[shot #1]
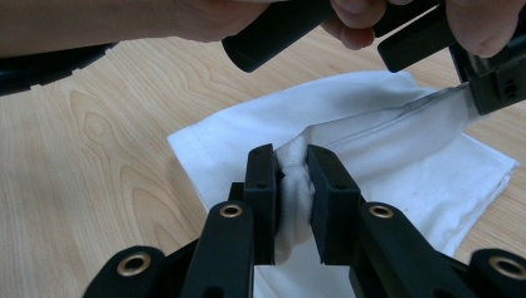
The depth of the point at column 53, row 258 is 171 mm.
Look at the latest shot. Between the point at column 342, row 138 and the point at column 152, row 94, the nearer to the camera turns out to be the point at column 342, row 138.
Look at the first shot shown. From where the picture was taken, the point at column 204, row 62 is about 322 mm away.
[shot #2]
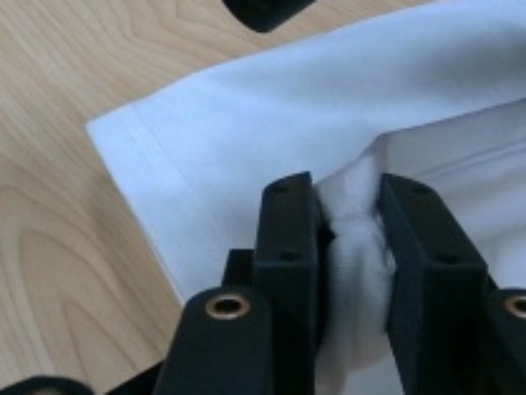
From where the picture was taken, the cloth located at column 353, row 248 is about 91 mm away.
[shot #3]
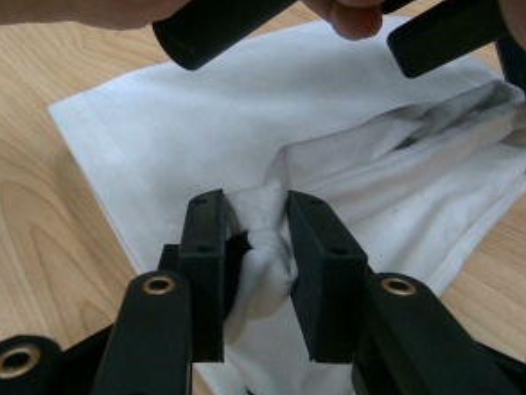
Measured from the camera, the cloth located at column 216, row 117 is 208 mm away.
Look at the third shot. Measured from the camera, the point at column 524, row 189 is 180 mm away.
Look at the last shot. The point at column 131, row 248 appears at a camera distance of 161 mm.
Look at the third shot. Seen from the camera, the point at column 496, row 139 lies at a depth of 184 mm.
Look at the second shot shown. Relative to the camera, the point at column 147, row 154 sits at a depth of 217 mm.
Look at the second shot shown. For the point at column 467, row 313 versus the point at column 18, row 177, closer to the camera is the point at column 467, row 313.
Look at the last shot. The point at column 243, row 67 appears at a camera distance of 235 mm.
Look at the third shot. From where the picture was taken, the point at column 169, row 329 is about 59 mm away.
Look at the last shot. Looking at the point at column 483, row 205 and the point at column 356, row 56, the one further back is the point at column 356, row 56.
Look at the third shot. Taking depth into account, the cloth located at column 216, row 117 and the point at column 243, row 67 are 46 mm apart.
